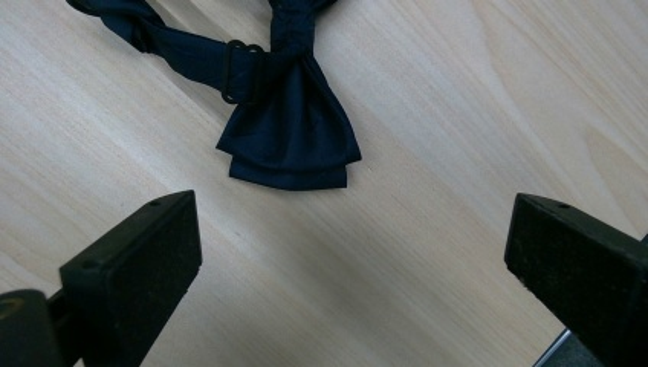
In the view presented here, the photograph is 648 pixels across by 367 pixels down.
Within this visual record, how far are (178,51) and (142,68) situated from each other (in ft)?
0.10

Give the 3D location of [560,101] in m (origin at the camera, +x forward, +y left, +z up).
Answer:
(0.153, -0.110, 0.038)

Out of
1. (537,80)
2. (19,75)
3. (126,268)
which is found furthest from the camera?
(537,80)

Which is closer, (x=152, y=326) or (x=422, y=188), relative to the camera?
(x=152, y=326)

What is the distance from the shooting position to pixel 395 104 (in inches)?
5.72

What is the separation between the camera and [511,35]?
0.15 meters

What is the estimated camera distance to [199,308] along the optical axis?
0.14 m

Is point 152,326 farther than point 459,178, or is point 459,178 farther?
point 459,178

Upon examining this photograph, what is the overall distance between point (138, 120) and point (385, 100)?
0.10 m

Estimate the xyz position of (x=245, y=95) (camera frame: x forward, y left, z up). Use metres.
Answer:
(0.117, 0.027, 0.031)

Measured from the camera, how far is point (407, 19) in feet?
0.47

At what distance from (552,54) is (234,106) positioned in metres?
0.14

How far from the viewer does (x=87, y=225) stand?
0.447 ft

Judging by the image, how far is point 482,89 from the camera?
0.15 m

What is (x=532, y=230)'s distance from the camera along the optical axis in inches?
3.18

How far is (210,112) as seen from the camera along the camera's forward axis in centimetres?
13.8

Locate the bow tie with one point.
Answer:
(292,129)
